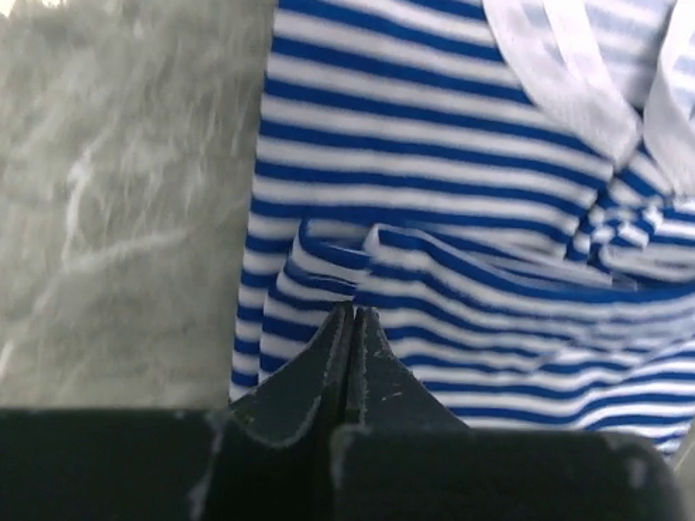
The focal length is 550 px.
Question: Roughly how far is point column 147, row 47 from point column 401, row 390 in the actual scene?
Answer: 94 mm.

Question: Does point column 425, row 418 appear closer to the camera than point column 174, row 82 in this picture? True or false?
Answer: True.

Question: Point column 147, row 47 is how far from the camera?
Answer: 124 mm.

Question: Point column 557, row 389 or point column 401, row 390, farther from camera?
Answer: Point column 557, row 389.

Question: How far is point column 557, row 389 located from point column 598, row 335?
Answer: 25 mm.

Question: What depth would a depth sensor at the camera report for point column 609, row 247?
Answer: 180 mm.

